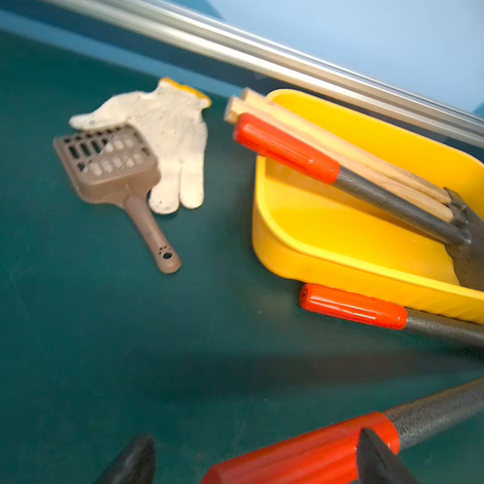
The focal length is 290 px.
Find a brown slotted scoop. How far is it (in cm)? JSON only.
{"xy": [110, 162], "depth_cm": 28.9}
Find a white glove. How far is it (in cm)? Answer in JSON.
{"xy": [165, 111], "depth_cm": 37.1}
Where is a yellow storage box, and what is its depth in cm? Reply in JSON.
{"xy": [336, 238], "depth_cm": 35.5}
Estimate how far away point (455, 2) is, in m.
0.374
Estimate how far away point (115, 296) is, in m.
0.251
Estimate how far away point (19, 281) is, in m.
0.236
